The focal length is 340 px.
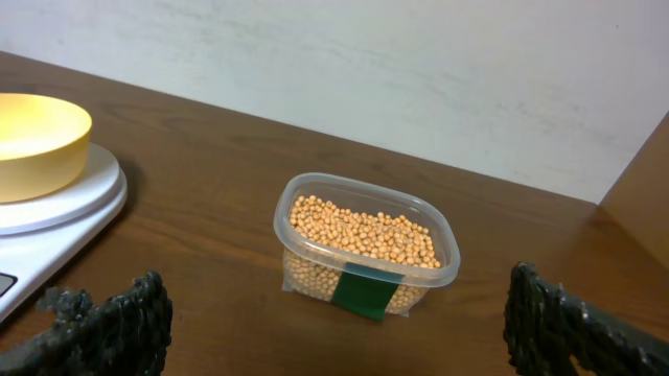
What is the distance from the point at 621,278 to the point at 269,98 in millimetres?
590

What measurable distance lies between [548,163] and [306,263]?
0.573 m

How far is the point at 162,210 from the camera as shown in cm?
35.1

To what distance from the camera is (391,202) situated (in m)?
0.351

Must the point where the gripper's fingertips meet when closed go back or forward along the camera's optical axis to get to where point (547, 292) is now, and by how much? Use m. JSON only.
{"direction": "back", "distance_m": 0.018}

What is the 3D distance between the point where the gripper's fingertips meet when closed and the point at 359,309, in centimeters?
21.3

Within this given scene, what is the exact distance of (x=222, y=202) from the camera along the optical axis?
0.385m

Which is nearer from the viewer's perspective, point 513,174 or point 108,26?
point 108,26

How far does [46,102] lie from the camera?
12.16 inches

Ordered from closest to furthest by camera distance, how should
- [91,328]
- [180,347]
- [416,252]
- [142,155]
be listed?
[91,328], [180,347], [416,252], [142,155]

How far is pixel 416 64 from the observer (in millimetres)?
556

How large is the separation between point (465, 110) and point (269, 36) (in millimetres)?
355

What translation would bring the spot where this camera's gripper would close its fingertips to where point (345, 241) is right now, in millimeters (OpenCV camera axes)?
(13, 13, 200)

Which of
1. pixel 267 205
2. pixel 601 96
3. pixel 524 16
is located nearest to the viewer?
pixel 267 205

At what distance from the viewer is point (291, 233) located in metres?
0.259

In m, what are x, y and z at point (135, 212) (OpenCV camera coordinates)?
(-0.198, 0.027, 0.340)

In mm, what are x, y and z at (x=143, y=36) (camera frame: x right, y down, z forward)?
(-305, -244, 547)

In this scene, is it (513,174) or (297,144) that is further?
(513,174)

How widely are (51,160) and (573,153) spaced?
75.5 centimetres

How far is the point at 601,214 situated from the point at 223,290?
26.95 inches

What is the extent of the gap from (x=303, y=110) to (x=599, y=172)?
57.0 centimetres

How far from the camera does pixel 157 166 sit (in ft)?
1.363

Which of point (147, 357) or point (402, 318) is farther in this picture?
point (402, 318)

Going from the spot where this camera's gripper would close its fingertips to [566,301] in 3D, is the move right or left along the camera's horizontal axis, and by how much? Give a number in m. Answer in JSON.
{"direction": "right", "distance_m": 0.050}

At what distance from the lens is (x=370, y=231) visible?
1.023 feet

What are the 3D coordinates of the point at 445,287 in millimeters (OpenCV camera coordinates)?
(119, 105, 351)

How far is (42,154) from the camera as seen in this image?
243 millimetres
